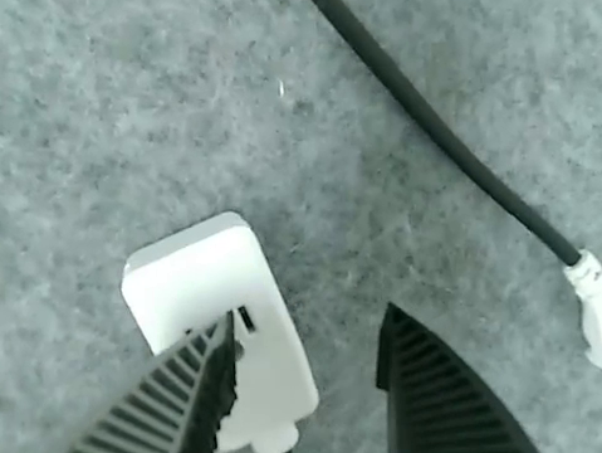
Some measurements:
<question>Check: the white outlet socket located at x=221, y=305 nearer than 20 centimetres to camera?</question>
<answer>Yes.</answer>
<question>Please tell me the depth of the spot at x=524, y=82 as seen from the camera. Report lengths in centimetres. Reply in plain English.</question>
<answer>Relative to the camera, the spot at x=524, y=82 sits at a depth of 15.3 centimetres.</answer>
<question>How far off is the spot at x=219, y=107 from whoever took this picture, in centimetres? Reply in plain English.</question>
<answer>The z-distance from the camera to the spot at x=219, y=107 is 12.8 centimetres.</answer>
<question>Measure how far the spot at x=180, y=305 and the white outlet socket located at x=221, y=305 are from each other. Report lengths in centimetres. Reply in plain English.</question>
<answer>The distance of the spot at x=180, y=305 from the white outlet socket located at x=221, y=305 is about 0.9 centimetres.</answer>
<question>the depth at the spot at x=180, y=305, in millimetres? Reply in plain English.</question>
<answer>The estimated depth of the spot at x=180, y=305 from the camera is 122 millimetres.</answer>
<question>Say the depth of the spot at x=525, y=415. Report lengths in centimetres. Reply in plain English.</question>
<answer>In this image, the depth of the spot at x=525, y=415 is roughly 17.4 centimetres.</answer>
